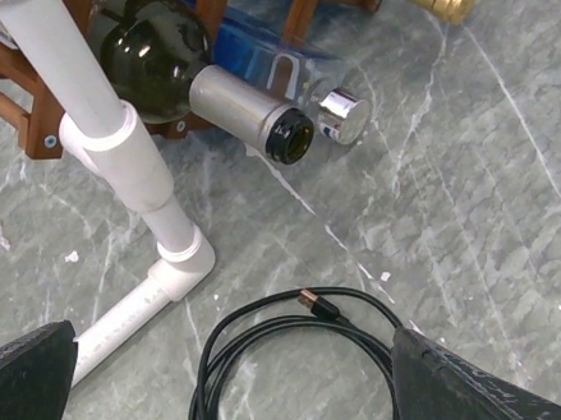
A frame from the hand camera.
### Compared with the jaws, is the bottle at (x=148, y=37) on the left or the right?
Easy: left.

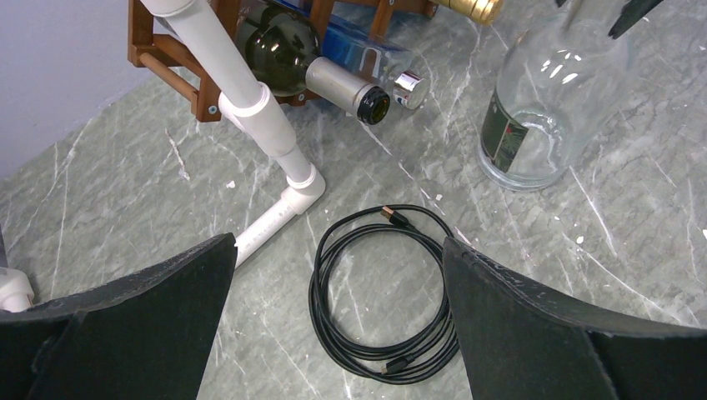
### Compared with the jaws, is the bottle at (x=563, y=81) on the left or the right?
Easy: right.

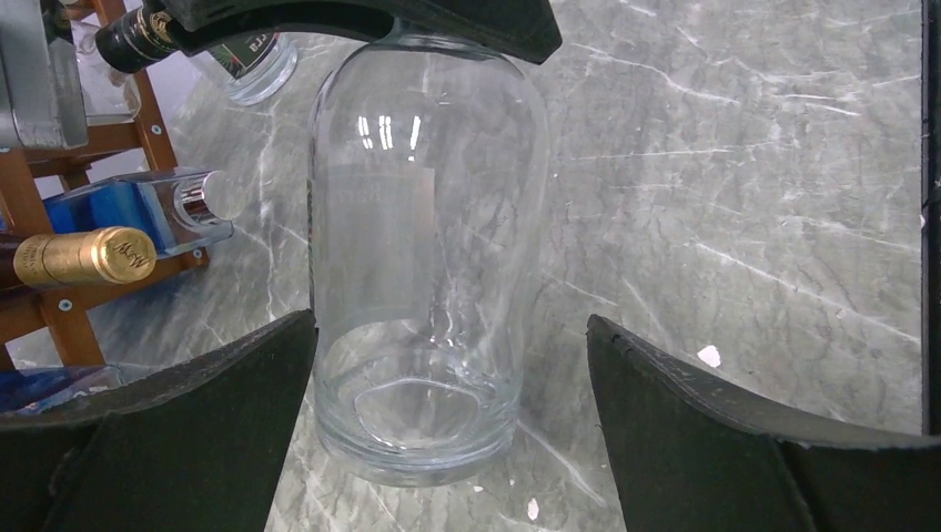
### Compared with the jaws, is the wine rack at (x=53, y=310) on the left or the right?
Easy: left.

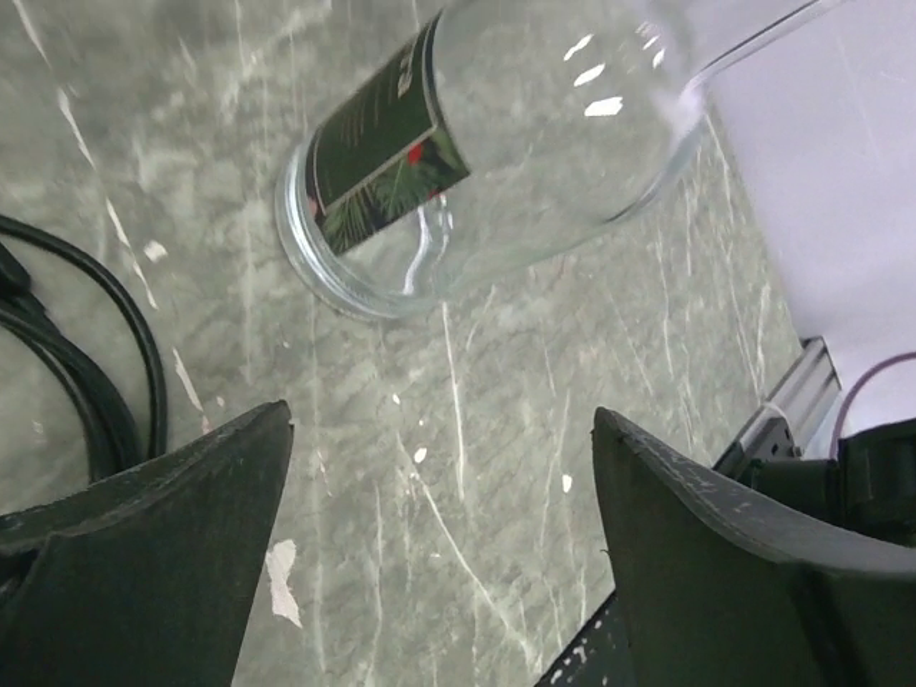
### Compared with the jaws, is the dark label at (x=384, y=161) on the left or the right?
Easy: left.

